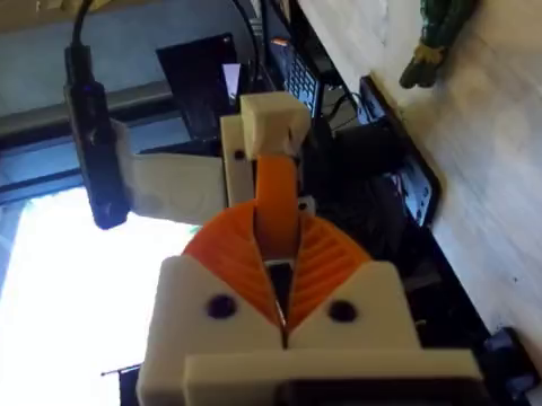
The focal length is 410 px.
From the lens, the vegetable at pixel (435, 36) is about 31 centimeters away.
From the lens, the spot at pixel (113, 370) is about 259 centimeters away.
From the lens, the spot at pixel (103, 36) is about 297 centimeters away.
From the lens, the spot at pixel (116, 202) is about 34 centimeters away.
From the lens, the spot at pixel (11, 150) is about 299 centimeters away.
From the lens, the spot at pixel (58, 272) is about 282 centimeters away.
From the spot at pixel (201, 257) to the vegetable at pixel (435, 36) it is 26 centimeters.
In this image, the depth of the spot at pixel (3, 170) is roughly 302 centimeters.
